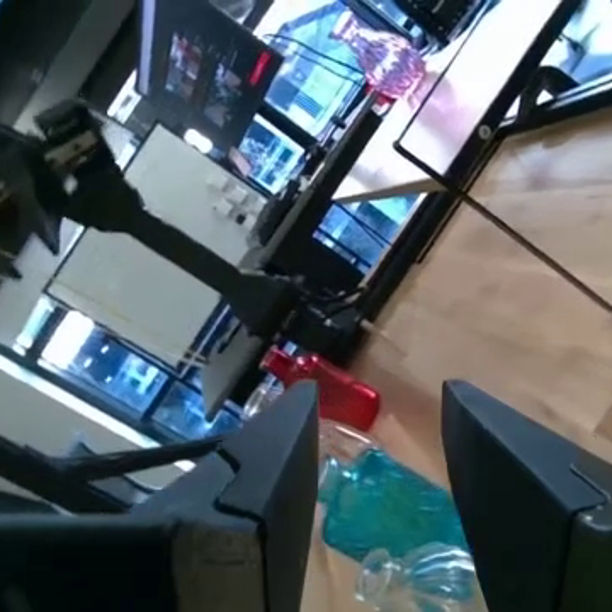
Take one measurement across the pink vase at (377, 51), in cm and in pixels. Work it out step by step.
Physical size ≈ 5.2 cm
Opposite edges: (361, 66), (396, 35)
Apparent size = sqrt((396 - 361)^2 + (66 - 35)^2) = 47 px
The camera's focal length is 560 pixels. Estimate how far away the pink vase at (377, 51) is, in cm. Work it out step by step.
Depth = focal length * physical size / apparent size = 560 * 5.2 / 47 = 62.0 cm
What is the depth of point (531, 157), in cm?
62.8
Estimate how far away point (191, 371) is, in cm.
353.3
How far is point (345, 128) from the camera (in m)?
1.187
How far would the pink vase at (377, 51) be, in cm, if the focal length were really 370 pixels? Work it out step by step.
Depth = focal length * physical size / apparent size = 370 * 5.2 / 47 = 40.9 cm
